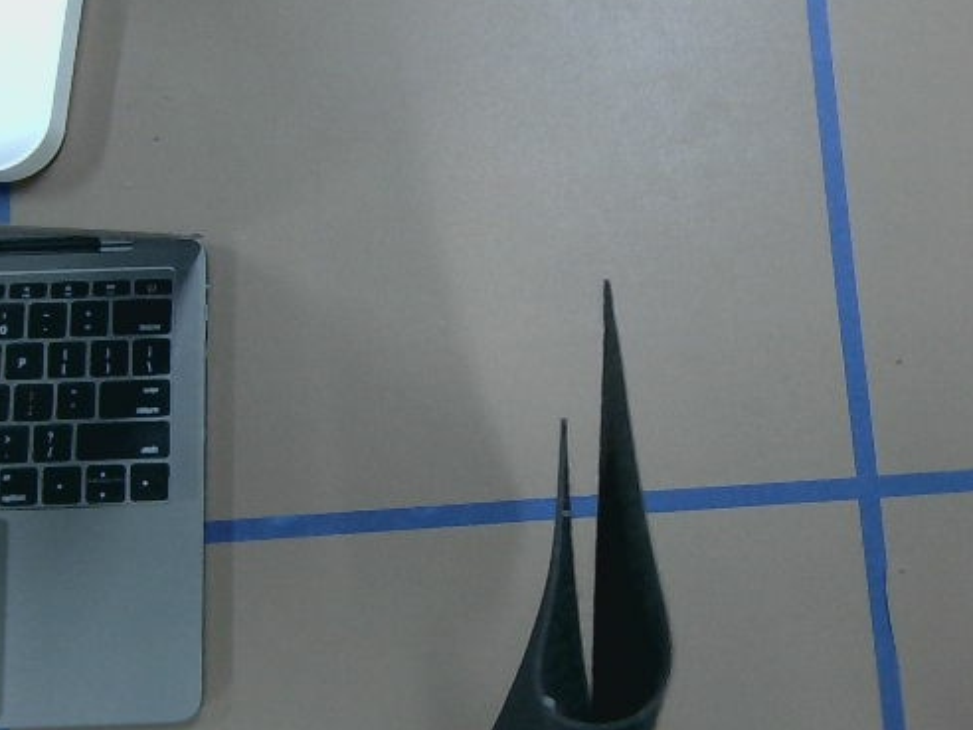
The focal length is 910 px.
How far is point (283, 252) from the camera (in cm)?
42.2
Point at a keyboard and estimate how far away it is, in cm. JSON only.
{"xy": [26, 390], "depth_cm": 40.3}
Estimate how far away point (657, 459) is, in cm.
41.3
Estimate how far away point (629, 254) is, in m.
0.426
